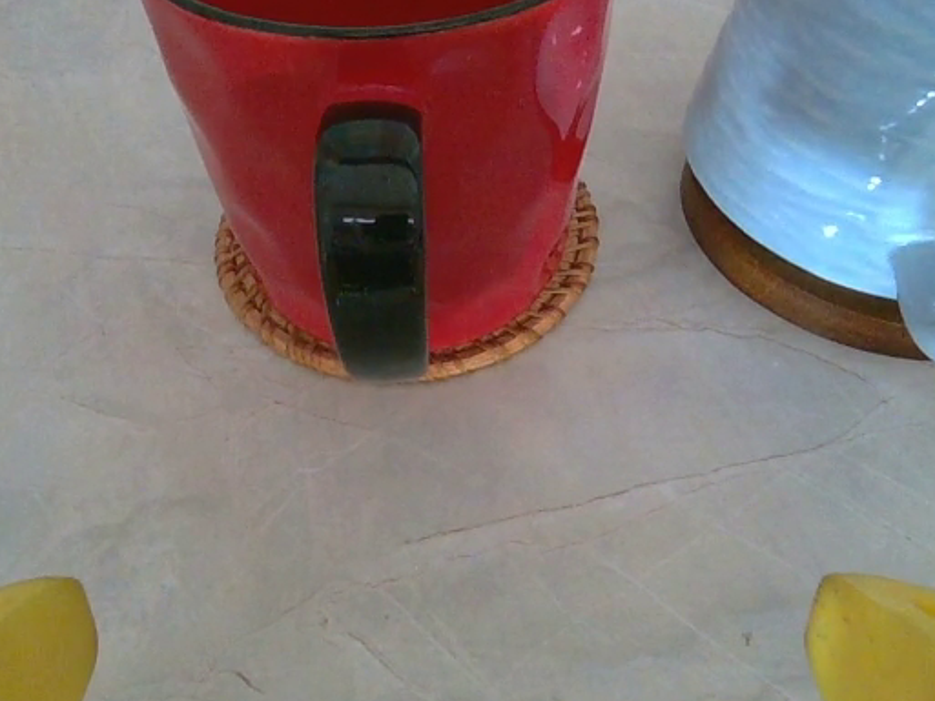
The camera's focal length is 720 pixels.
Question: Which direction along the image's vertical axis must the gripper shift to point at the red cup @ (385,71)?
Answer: Up.

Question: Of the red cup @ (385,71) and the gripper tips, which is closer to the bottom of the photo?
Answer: The gripper tips.

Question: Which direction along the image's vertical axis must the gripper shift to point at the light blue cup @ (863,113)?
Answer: Up.

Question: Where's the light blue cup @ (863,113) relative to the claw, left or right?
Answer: Right.

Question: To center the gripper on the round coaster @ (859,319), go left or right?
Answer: Right.

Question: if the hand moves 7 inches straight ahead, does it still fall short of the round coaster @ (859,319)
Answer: No.

